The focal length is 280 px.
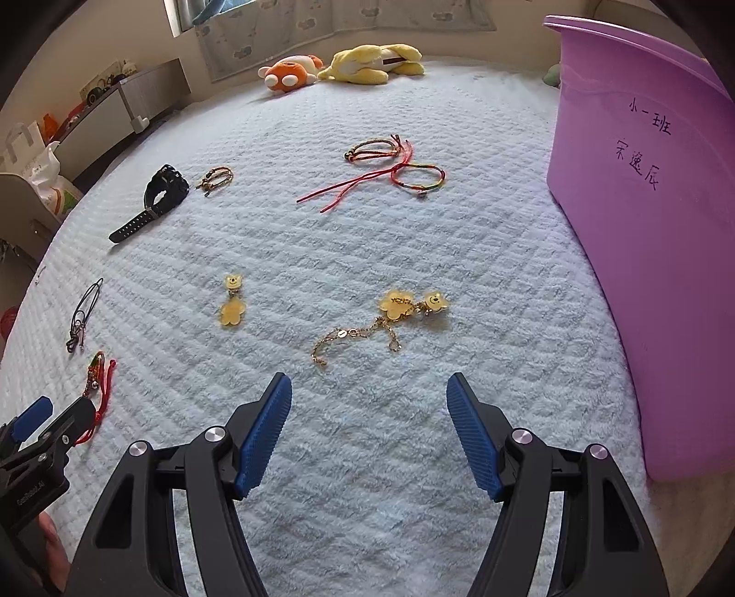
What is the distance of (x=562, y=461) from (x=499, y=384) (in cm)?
7.0

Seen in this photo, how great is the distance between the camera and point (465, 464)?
11.6cm

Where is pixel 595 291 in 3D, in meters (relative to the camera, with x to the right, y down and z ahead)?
(0.164, -0.016, 0.156)

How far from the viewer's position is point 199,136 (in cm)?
42.5

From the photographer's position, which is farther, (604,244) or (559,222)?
(559,222)

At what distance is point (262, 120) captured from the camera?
1.314 feet

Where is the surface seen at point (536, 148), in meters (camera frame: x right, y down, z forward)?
(0.224, -0.222, 0.283)

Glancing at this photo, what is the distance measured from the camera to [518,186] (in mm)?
230

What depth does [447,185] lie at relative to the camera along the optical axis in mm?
231

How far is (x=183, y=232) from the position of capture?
0.23 metres

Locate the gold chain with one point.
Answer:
[368,331]

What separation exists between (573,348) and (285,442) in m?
0.17

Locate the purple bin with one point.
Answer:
[643,276]

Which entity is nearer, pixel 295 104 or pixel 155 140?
pixel 295 104

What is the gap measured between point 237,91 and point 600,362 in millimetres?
1155

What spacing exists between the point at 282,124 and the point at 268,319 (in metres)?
0.37

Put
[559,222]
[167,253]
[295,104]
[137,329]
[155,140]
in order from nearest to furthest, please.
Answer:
[137,329] → [559,222] → [167,253] → [295,104] → [155,140]

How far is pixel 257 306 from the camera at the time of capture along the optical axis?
174 mm

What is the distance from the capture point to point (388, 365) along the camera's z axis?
147 millimetres
